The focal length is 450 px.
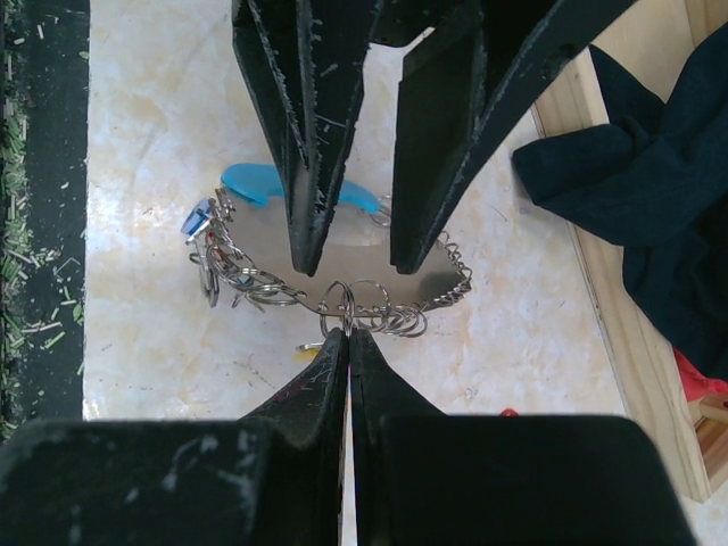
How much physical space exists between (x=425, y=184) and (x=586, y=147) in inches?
9.49

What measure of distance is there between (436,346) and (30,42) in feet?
1.03

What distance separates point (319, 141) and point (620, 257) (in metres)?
0.33

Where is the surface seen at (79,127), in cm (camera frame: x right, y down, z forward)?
(-16.3, -8.5, 25.2)

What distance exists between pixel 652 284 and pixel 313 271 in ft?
1.01

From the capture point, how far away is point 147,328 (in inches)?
10.17

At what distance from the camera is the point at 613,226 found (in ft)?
1.06

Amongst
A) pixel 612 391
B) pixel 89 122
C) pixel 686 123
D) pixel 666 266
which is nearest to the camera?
pixel 89 122

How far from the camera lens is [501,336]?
1.191 ft

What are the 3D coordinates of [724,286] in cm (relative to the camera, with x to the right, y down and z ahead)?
(27.0, 0.7, 33.0)

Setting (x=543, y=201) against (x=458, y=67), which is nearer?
(x=458, y=67)

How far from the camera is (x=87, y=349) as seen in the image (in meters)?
0.25

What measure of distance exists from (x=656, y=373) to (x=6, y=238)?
0.48 m

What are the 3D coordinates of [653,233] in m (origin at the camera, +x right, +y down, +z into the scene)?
(0.209, -0.031, 0.318)

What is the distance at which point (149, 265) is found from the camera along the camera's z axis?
0.26m

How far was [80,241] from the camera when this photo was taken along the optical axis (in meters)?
0.26

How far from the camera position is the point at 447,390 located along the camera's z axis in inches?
13.57

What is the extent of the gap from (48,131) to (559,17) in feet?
0.87

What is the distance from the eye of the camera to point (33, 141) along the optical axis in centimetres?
24.4

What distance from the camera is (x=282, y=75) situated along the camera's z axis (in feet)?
0.39

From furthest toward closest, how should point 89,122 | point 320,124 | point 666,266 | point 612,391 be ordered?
point 612,391 > point 666,266 > point 89,122 > point 320,124

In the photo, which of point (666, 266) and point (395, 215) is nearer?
point (395, 215)

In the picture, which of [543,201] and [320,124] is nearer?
[320,124]
